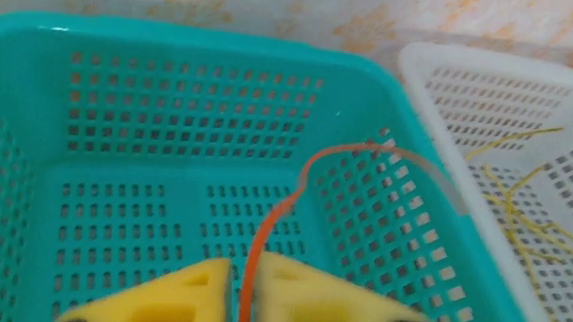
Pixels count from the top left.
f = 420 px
> In standard image coordinates, is the x value of the teal basket at (102, 154) greater than half the image width?
no
> Is there more horizontal room between the white basket at (474, 97) and the left edge of the photo than between it and the right edge?
yes
